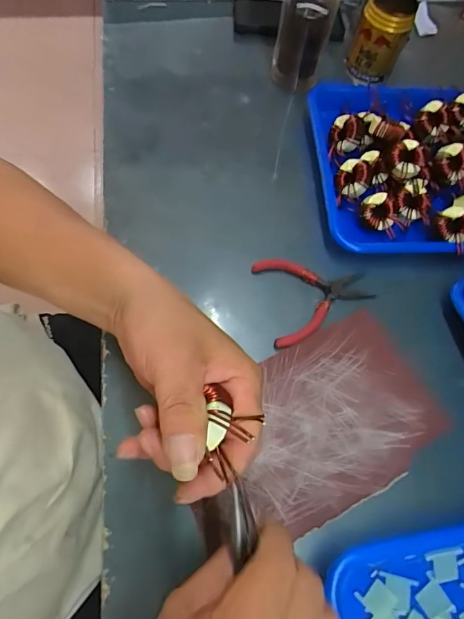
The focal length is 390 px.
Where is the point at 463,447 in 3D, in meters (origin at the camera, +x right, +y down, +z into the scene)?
(0.201, 0.120, 0.339)

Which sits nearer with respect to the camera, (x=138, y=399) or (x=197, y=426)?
(x=197, y=426)

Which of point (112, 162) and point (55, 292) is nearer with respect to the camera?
point (55, 292)

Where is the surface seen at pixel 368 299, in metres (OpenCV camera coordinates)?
(0.141, -0.010, 0.403)

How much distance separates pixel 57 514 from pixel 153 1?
2.318 ft

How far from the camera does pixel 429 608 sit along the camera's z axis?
284 millimetres

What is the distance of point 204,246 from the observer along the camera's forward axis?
43.4 cm

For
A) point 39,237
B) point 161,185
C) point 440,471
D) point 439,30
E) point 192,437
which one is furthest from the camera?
point 439,30

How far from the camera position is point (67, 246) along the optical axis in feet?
0.938

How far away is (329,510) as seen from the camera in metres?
0.317

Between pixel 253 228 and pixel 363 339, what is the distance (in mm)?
168

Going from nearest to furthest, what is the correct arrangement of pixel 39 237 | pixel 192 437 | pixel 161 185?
1. pixel 192 437
2. pixel 39 237
3. pixel 161 185

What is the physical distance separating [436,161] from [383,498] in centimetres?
35.7

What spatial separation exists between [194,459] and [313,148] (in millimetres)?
397

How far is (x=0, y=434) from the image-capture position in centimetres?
27.9

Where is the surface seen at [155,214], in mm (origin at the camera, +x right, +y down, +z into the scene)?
(-84, -104, 432)

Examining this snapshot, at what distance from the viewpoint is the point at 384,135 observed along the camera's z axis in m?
0.441

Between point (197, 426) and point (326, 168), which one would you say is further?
point (326, 168)

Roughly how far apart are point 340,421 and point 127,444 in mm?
195

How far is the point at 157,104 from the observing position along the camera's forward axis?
20.83 inches

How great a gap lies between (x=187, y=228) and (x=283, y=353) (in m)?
0.176

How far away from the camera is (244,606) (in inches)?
7.22

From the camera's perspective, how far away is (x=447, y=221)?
414 mm
